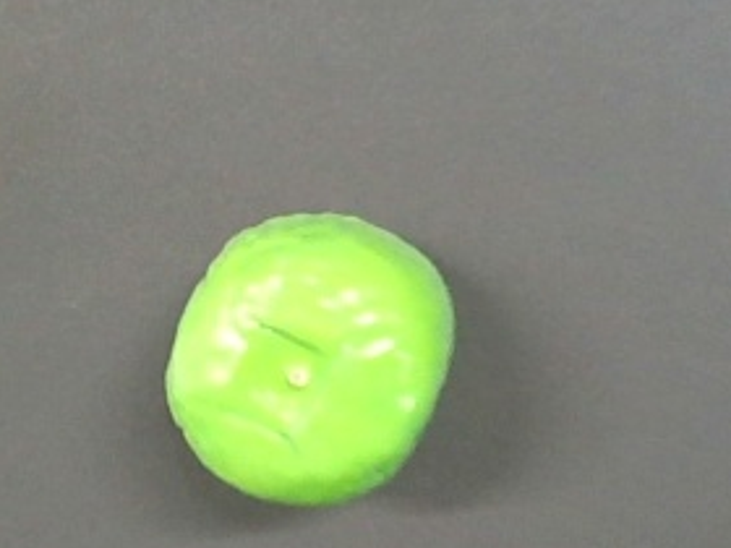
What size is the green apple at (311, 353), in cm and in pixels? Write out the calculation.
True size ≈ 7.3 cm
Edges: (259, 499), (360, 217)
Size in the image = √((360 − 259)² + (499 − 217)²) = 300 px
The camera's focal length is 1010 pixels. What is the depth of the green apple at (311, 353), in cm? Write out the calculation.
Depth = focal length × true size / size in the image = 1010 × 7.3 / 300 = 24.6 cm
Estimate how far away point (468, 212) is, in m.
0.29
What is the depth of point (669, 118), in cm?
28.3
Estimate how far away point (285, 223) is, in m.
0.25
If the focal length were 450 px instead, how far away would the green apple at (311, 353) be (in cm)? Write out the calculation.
Depth = focal length × true size / size in the image = 450 × 7.3 / 300 = 10.9 cm
